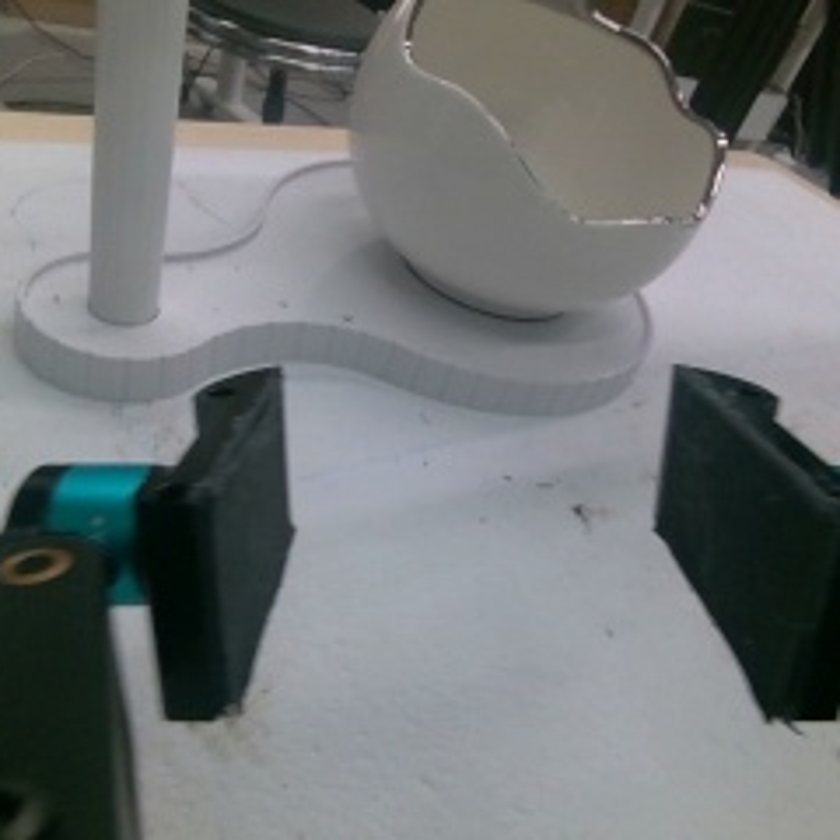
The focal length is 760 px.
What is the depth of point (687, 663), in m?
0.203
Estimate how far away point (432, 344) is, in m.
0.260
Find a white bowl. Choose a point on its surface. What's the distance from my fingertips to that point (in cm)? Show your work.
Where the fingertips would meet: pixel (479, 462), depth ≈ 11.2 cm
White bowl: pixel (477, 201), depth ≈ 23.6 cm
Ahead = object depth - fingertip depth = 23.6 - 11.2 = 12.4 cm
Right of the fingertips ≈ 1.1 cm
Down from the fingertips ≈ -7.4 cm
Straight-line distance = √(ahead² + right² + down²) = √(12.4² + 1.1² + (-7.4)²) = 14.5 cm
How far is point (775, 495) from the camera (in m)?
0.082
